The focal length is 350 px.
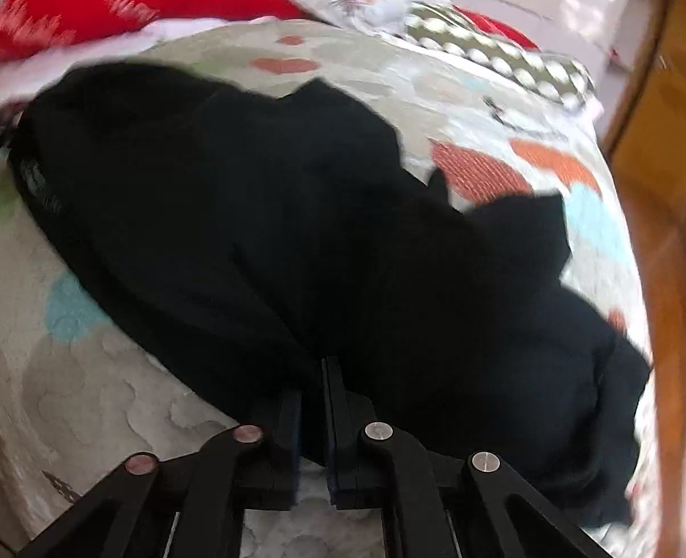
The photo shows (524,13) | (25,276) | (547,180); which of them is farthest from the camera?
(524,13)

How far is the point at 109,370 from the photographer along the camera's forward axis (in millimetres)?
116

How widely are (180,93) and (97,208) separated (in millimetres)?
128

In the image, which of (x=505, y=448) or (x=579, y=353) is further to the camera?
(x=579, y=353)

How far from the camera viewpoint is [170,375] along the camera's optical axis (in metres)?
0.121

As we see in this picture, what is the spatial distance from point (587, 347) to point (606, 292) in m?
0.082

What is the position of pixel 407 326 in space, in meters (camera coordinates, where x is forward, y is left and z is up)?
(0.128, -0.024, -0.018)

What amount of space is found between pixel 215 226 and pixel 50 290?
0.323 ft

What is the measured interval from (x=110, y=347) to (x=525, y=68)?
72.9cm

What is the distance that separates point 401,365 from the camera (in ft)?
0.406

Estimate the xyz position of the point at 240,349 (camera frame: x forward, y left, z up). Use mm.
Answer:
(120, 36, -25)

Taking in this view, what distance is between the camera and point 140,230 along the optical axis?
0.134 meters

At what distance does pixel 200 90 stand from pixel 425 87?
30.3cm

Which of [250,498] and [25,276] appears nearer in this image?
[250,498]

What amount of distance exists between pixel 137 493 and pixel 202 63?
0.505 metres

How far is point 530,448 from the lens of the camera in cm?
11.8

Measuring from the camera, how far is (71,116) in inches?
6.79

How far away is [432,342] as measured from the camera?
127 millimetres

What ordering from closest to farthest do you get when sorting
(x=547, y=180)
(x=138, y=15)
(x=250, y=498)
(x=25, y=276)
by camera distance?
(x=250, y=498)
(x=25, y=276)
(x=547, y=180)
(x=138, y=15)

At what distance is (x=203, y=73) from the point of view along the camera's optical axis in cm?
35.6

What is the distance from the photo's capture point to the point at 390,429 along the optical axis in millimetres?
80

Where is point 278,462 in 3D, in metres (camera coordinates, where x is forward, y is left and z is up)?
(0.070, 0.014, -0.042)

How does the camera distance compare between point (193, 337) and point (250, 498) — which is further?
point (193, 337)
